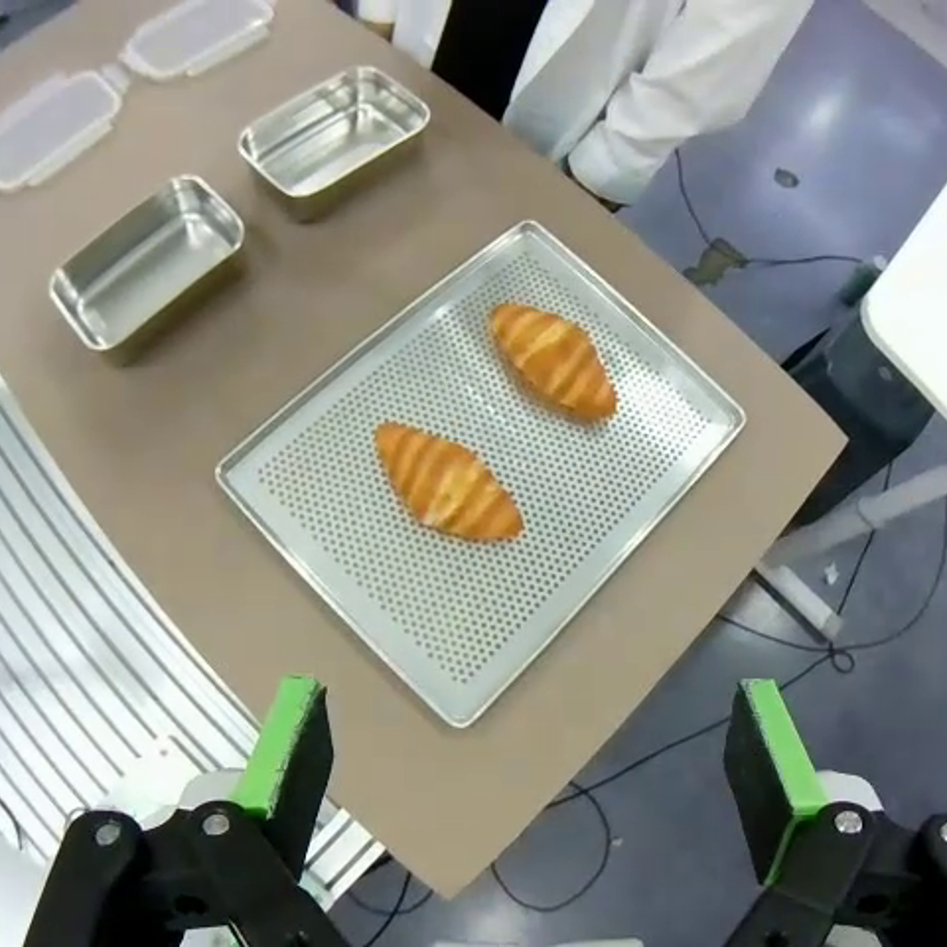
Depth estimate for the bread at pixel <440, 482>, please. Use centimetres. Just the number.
57.3

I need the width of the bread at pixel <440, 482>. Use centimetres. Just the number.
7.0

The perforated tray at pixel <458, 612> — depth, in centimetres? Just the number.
59.1

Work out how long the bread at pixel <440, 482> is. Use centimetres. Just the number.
13.7

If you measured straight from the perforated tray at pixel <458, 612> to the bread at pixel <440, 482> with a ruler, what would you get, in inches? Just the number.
4.4

